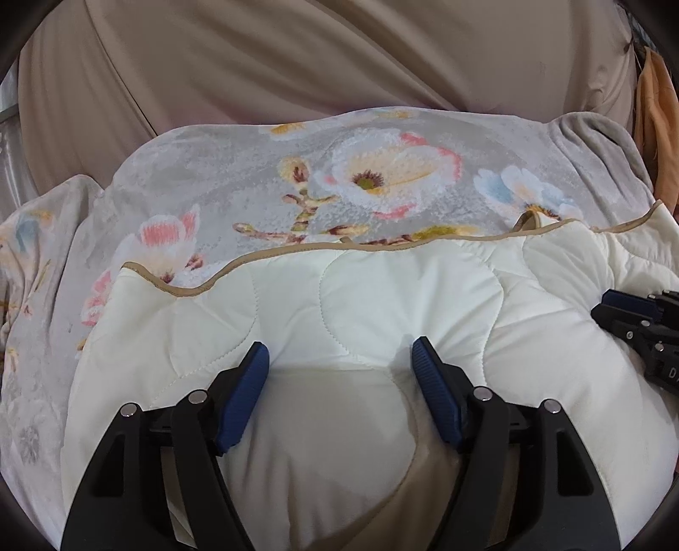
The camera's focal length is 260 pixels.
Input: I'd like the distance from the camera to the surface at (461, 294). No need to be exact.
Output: 127mm
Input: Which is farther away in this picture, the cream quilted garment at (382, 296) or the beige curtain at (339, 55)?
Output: the beige curtain
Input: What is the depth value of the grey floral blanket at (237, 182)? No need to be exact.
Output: 308mm
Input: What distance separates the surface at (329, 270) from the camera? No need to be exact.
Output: 143mm
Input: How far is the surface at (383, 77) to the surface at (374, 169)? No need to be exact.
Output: 246mm
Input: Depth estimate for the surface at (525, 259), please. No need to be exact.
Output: 147mm
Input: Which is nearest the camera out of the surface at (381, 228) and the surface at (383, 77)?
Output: the surface at (381, 228)
